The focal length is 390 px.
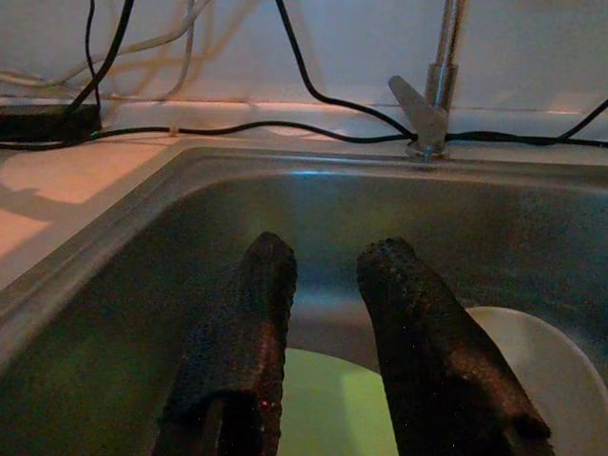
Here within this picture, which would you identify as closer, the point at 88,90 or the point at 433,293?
the point at 433,293

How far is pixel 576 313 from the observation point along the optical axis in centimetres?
37.6

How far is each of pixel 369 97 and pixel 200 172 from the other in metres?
0.200

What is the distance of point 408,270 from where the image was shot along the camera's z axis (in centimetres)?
8.0

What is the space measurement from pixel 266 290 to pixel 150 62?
1.476 ft

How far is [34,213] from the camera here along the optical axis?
0.304 meters

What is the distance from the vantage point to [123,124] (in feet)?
1.558

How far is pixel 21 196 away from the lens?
1.091 ft

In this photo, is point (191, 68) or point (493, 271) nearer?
point (493, 271)

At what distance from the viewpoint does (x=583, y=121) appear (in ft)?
1.295

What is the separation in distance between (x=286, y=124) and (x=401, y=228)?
17.9 centimetres

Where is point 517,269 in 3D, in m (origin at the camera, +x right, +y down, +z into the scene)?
(0.216, 0.048, 0.383)

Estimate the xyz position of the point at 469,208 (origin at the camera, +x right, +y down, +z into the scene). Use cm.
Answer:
(16.1, -1.3, 36.9)

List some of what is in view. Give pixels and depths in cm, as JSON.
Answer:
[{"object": "white plate", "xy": [547, 380], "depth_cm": 27.6}, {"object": "tap", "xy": [432, 90], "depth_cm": 36.9}]

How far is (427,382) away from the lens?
6.3cm

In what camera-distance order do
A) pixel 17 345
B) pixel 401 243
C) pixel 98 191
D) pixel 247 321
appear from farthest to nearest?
pixel 98 191 → pixel 17 345 → pixel 401 243 → pixel 247 321

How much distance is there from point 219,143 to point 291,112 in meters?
0.091

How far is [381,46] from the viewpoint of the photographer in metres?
0.389
